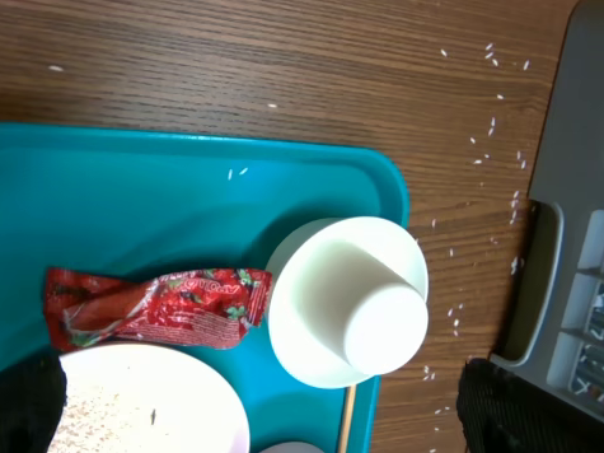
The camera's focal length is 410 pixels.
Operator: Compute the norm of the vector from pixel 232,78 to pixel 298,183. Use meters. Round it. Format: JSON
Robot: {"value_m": 0.08}
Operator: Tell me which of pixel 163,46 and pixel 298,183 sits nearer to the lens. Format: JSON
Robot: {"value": "pixel 163,46"}
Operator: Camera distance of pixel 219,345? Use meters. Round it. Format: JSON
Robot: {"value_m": 0.25}
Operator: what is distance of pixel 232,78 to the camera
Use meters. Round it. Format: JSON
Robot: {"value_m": 0.26}
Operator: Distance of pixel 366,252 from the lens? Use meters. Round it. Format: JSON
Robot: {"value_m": 0.27}
